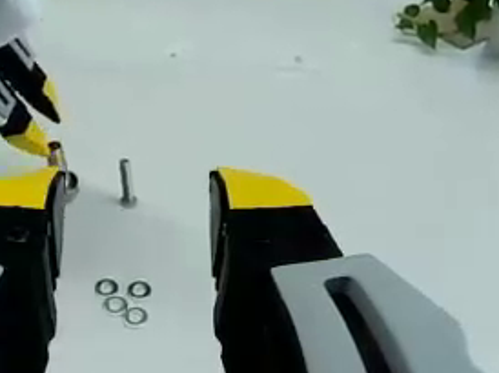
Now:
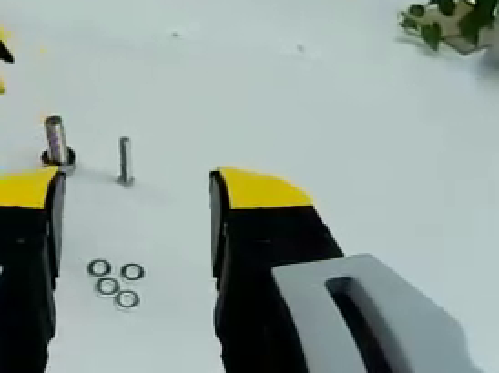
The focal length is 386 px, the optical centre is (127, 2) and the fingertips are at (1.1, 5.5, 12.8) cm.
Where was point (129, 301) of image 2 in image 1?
[137, 318]
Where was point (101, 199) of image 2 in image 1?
[104, 220]
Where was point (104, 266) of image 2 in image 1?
[111, 285]
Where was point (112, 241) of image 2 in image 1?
[117, 260]
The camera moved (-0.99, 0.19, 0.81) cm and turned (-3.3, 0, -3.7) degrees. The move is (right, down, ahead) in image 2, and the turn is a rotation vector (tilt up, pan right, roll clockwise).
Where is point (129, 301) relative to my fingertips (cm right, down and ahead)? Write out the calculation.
Match in image 1: (137, 318)
Lens distortion: too large to triangulate
Depth by eye ≈ 23.2 cm
Right of the camera ≈ 0.2 cm
Down from the camera ≈ 23.3 cm
From the fingertips = (right, down, depth) - fingertips = (0.2, 23.3, 23.2) - (1.1, 5.5, 12.8) = (-0.9, 17.8, 10.4) cm
Between the fingers? no
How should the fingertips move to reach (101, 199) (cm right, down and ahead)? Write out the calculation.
Match in image 1: (104, 220)
Lens distortion: too large to triangulate
Depth by eye ≈ 33.9 cm
Right of the camera ≈ -2.6 cm
Down from the camera ≈ 19.2 cm
From the fingertips = (right, down, depth) - fingertips = (-2.6, 19.2, 33.9) - (1.1, 5.5, 12.8) = (-3.7, 13.7, 21.1) cm
Between the fingers? no
